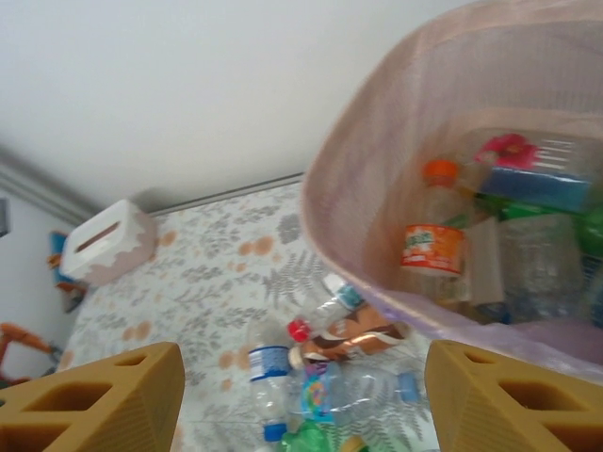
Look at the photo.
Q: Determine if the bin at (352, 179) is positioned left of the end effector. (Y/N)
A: N
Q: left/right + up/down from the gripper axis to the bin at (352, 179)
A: right: 4.1 centimetres, down: 3.1 centimetres
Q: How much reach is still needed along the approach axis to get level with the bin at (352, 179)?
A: about 22.6 centimetres
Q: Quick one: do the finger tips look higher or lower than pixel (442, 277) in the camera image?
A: lower
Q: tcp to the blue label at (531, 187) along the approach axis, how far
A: about 24.4 centimetres
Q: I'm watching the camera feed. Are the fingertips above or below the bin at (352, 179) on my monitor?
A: below
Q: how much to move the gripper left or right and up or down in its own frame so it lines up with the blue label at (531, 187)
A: right: 20.6 centimetres, down: 4.5 centimetres
